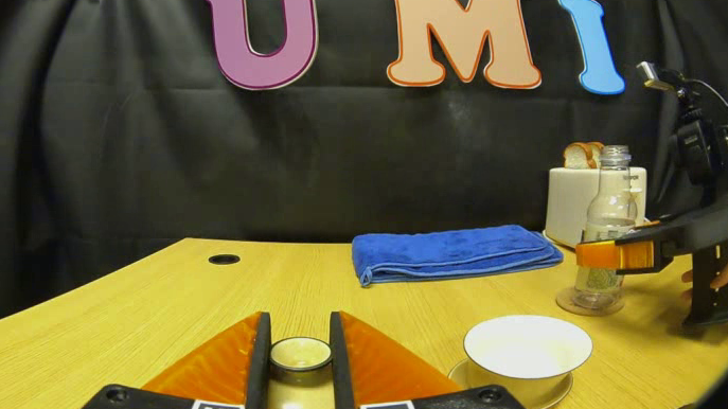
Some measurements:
**Question:** Note to self: check how much farther the point at (232,282) is from the camera than the point at (181,347).
**Answer:** about 194 millimeters

**Question:** Depth reading at the point at (297,132)?
**Answer:** about 651 millimeters

**Question:** How far away does the point at (463,12) sit from the point where this was shot?
**Answer:** about 579 millimeters

**Question:** How much depth separates the point at (49,131) from the point at (214,169)?
**Answer:** about 261 millimeters

**Question:** Where along the depth axis is the point at (36,298), counting from the camera?
**Answer:** about 377 millimeters

**Question:** Could you work out the distance between the point at (463,12) and the point at (49,131)?
**Answer:** about 859 millimeters

